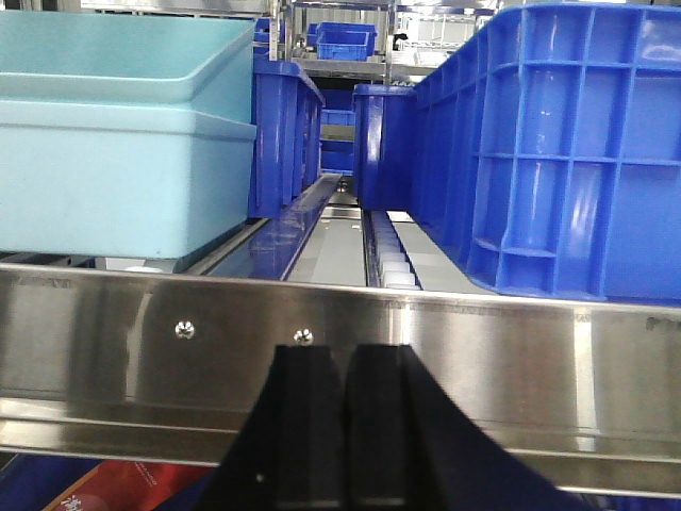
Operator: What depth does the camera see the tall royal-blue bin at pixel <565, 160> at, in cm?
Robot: The camera is 29.5 cm from the tall royal-blue bin at pixel <565, 160>.
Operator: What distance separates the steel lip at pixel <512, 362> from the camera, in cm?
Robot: Depth: 25.4 cm.
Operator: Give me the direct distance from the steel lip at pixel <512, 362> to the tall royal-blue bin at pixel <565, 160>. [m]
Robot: It comes to 0.119 m.
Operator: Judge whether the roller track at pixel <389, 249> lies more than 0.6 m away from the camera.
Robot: no
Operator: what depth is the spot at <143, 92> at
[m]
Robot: 0.335 m, roughly.
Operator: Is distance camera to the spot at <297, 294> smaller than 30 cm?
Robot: yes
